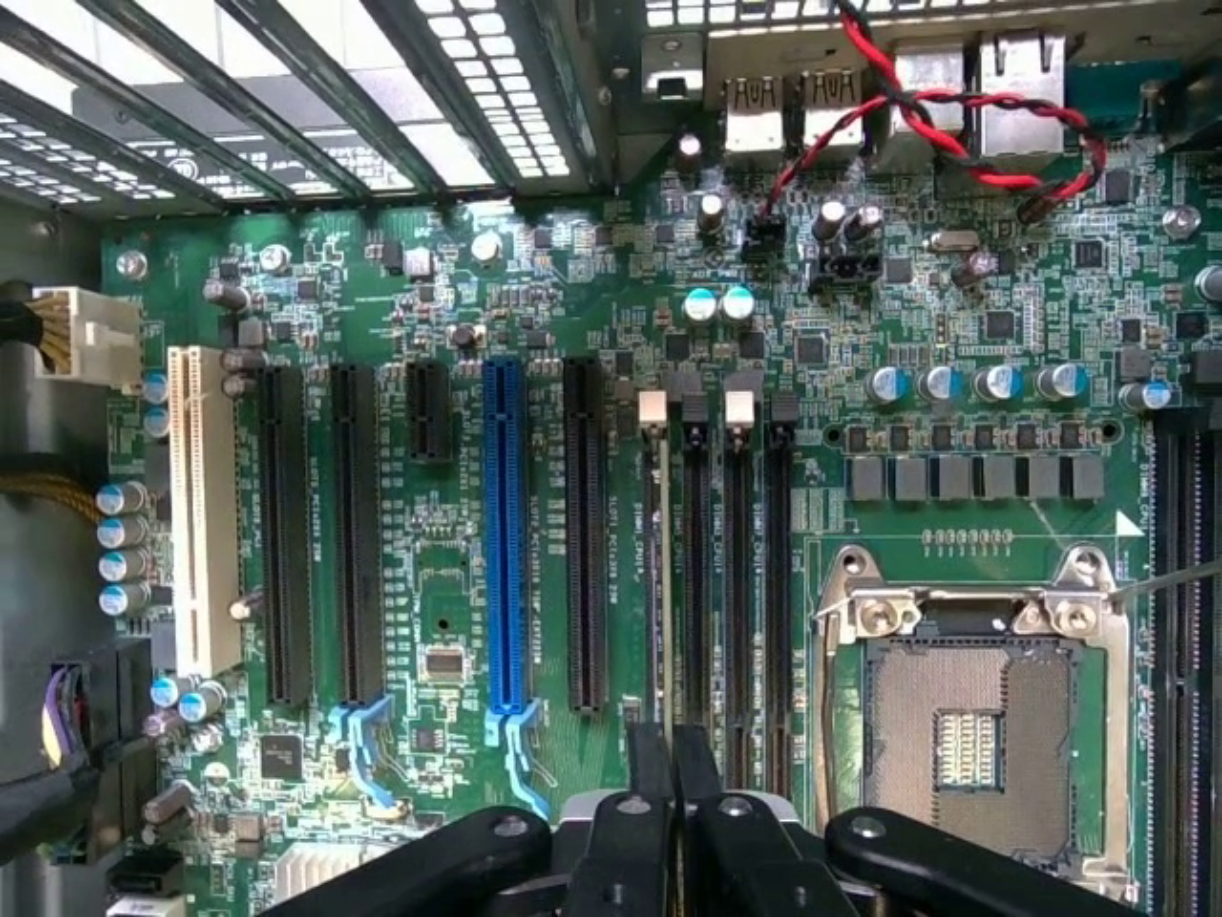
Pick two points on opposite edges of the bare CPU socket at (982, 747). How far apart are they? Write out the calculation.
Real size ≈ 4.9 cm
Edges: (867, 743), (1065, 751)
Size in the image = √((1065 - 867)² + (751 - 743)²) = 198 px
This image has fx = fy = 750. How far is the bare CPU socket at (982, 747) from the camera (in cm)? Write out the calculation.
Distance = focal length × real size / size in the image = 750 × 4.9 / 198 = 18.6 cm
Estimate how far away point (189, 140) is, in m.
0.157
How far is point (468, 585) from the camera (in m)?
0.201
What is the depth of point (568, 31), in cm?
12.7
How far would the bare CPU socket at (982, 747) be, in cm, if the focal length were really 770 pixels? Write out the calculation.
Distance = focal length × real size / size in the image = 770 × 4.9 / 198 = 19.1 cm
